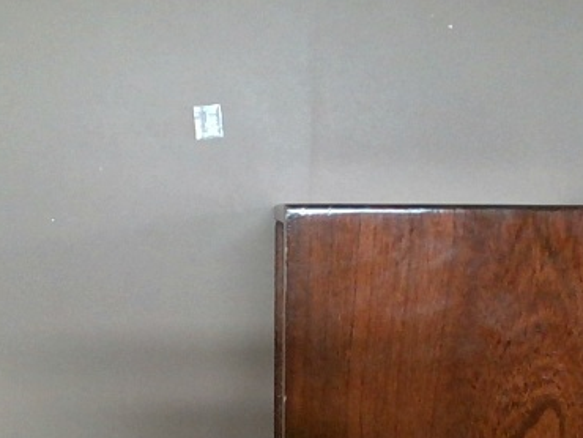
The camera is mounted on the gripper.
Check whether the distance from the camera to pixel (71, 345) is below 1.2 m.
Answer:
Yes.
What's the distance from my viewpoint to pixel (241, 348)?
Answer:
55.1 cm, roughly.
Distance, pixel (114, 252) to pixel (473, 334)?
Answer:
About 32.6 cm.
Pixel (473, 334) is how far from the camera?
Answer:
About 35.6 cm.
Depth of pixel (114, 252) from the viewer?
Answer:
About 54.2 cm.
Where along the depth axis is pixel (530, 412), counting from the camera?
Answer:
The camera is 36.0 cm from pixel (530, 412).
